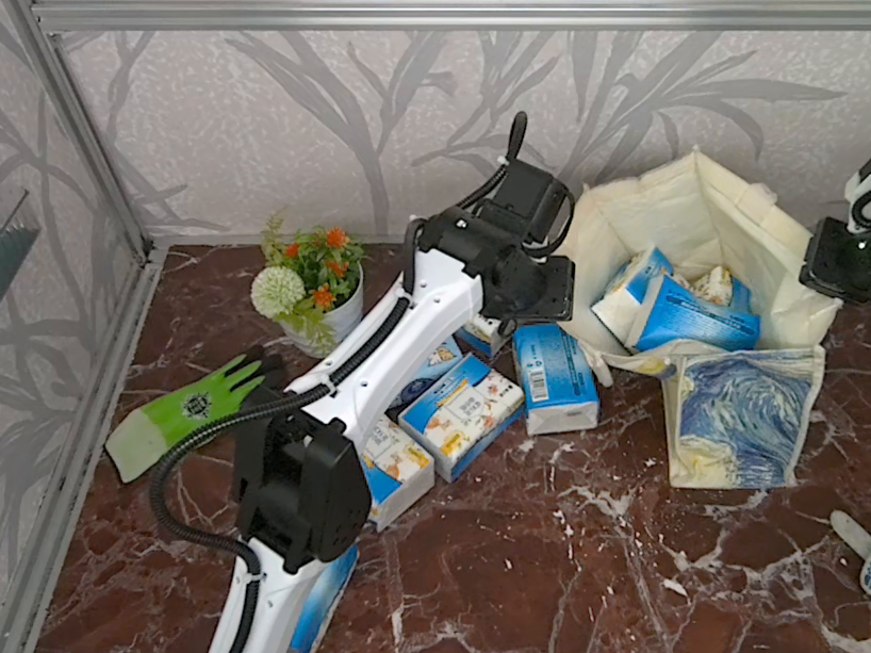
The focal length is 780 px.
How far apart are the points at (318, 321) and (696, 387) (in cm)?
45.9
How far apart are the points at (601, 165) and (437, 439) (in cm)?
50.4
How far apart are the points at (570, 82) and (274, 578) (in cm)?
75.2
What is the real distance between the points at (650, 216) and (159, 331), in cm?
71.0
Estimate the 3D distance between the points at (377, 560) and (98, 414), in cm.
45.2
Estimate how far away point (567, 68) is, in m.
1.050
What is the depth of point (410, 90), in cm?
107.0
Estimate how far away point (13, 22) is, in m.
0.940
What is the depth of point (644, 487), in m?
0.964
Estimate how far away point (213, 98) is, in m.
1.072
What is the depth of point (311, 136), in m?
1.130
